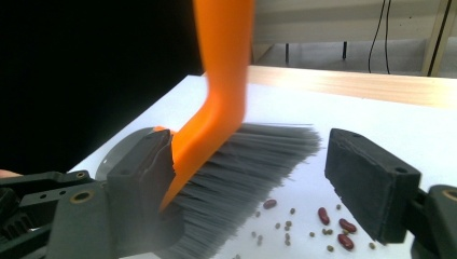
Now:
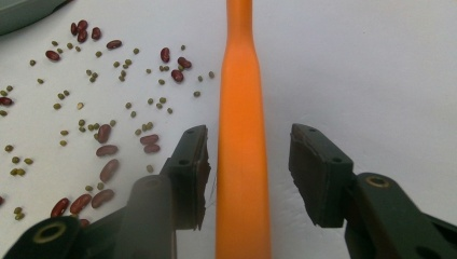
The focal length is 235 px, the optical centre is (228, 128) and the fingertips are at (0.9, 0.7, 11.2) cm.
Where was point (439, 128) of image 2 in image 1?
out of view
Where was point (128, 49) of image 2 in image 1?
[284, 208]
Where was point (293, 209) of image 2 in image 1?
out of view
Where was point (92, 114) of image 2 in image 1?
out of view
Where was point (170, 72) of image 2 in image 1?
[336, 237]
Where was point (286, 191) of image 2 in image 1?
out of view
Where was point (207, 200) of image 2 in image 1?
out of view
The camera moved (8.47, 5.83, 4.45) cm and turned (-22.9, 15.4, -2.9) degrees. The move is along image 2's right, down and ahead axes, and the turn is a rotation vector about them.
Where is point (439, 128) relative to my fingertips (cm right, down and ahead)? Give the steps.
Match in image 1: out of view, so can't triangulate
Depth by eye ~ 17.7 cm
Right of the camera ~ 16.1 cm
Down from the camera ~ 0.0 cm
From the fingertips = (right, down, depth) - fingertips = (16.1, 0.0, 17.7) - (0.9, 0.7, 11.2) = (15.2, -0.7, 6.5) cm
Between the fingers? no
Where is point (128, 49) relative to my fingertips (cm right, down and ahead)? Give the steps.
Match in image 1: (284, 208)
Lens distortion: small
Corrected for the turn = (284, 208) rotated by (22.9, -15.4, 2.9) degrees = (216, 111)
Parallax in x = 216 - 128 = 88 px
Pixels from centre = 216 - 228 = -12 px
Depth = (focal length * move right - pixels from centre * move ahead) / parallax = (235 * 8.47 - (-12) * 4.45) / 88 = (1990.45 - (-53.4)) / 88 = 2043.85 / 88 = 23.2 cm
Right of the camera = (x - centre x) * depth / focal length = (128 - 228) * 23.2 / 235 = -9.9 cm
Down from the camera = (y - centre y) * depth / focal length = (49 - 128) * 23.2 / 235 = -7.8 cm
From the fingertips = (right, down, depth) - fingertips = (-9.9, -7.8, 23.2) - (0.9, 0.7, 11.2) = (-10.8, -8.5, 12.0) cm
Between the fingers? no
